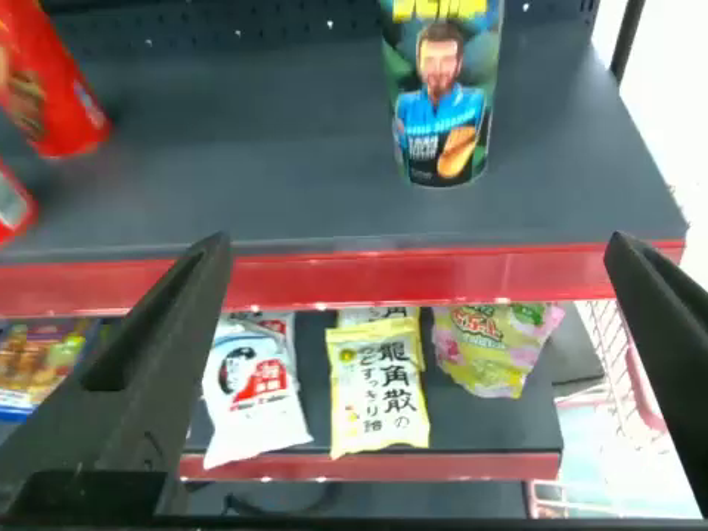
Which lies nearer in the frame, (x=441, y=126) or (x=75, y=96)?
(x=441, y=126)

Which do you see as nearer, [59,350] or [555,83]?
[555,83]

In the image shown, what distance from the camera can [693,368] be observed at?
85 millimetres

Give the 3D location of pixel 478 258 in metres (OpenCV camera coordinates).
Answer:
(0.084, -0.004, 0.321)

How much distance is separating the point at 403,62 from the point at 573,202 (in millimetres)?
145

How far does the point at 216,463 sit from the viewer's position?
639 millimetres

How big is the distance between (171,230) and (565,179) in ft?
0.95

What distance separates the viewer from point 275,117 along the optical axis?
17.12 inches

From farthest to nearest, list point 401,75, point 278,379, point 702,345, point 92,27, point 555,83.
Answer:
point 278,379, point 92,27, point 555,83, point 401,75, point 702,345

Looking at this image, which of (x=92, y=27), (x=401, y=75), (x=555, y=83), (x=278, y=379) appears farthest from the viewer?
(x=278, y=379)

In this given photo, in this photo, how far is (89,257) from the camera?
0.35 m

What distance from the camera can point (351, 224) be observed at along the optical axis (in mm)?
339

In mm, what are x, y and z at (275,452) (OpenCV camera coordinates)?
(-105, 250, 651)

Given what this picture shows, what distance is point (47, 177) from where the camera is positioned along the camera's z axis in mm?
421

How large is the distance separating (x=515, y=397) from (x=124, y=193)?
21.72 inches

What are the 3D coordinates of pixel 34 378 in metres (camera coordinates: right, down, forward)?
(-0.459, 0.163, 0.715)

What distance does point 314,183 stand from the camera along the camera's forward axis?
1.227 feet

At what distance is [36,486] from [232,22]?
0.53 meters

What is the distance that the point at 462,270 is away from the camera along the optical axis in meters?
0.33

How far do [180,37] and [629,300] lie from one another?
1.781 feet

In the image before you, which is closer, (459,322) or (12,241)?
(12,241)

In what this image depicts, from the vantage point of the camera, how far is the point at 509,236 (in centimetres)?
31.2

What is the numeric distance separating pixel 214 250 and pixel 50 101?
37.0cm
